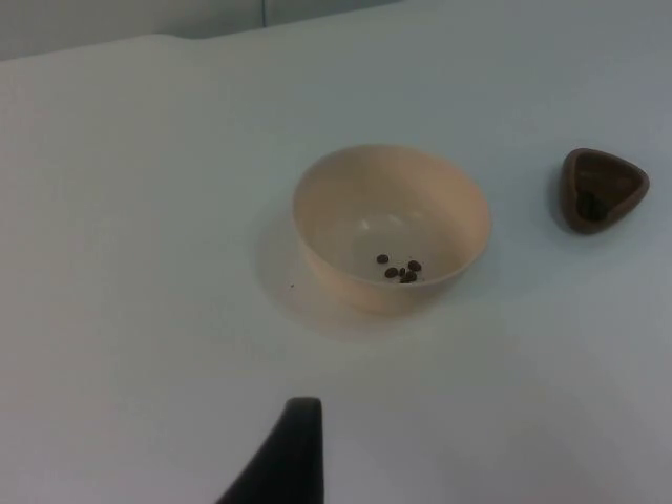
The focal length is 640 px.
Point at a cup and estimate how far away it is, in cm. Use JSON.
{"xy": [601, 187], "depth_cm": 58.9}
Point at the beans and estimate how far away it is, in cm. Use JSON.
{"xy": [406, 274], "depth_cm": 50.9}
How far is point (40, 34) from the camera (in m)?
0.665
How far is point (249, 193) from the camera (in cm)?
56.4
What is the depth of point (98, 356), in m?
0.447
